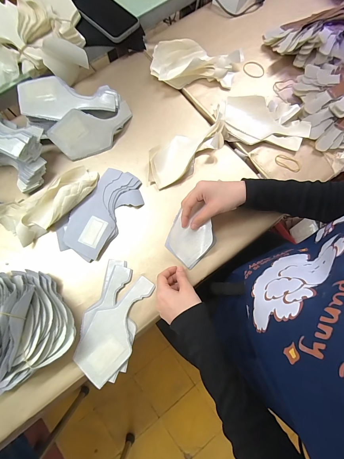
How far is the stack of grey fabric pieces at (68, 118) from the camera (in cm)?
47.5
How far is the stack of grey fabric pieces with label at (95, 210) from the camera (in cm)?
45.3
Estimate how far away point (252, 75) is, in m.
0.543
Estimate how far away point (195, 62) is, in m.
0.490
